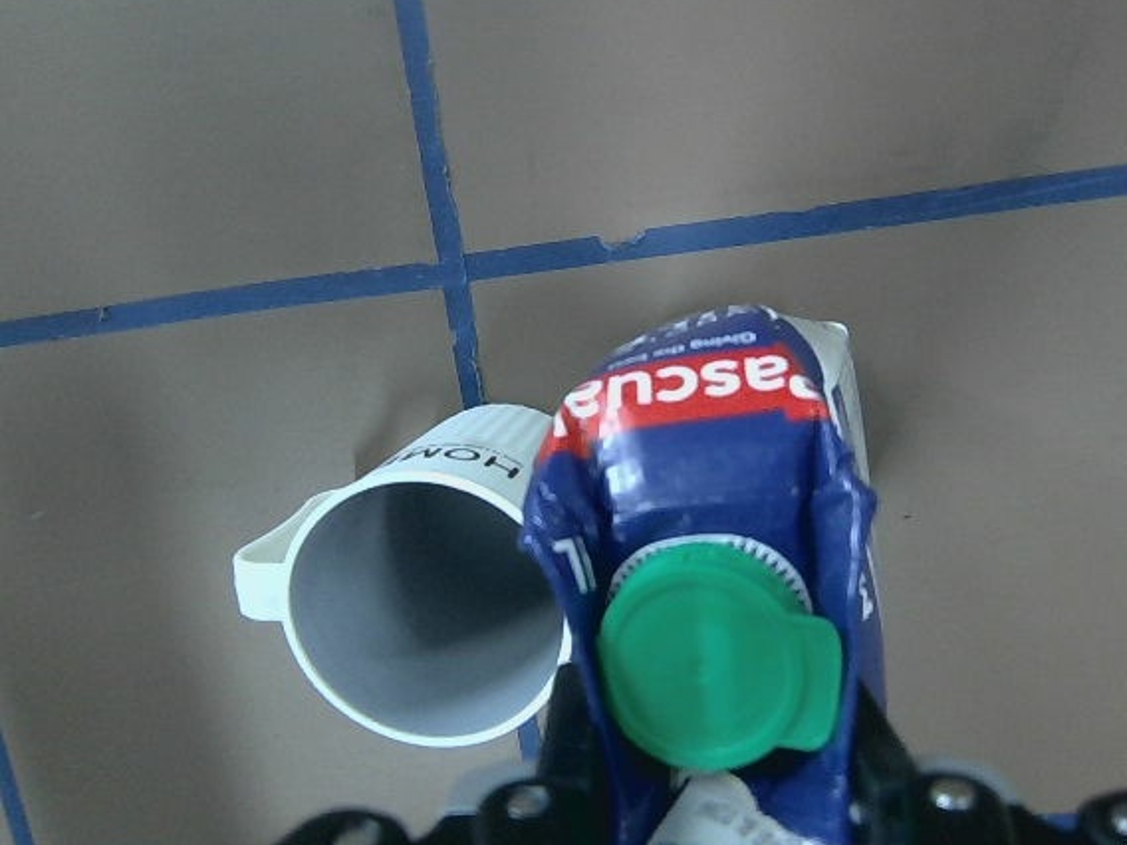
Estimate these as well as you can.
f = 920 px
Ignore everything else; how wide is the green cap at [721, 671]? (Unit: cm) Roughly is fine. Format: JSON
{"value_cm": 3}
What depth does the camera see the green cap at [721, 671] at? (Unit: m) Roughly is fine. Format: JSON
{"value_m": 0.13}
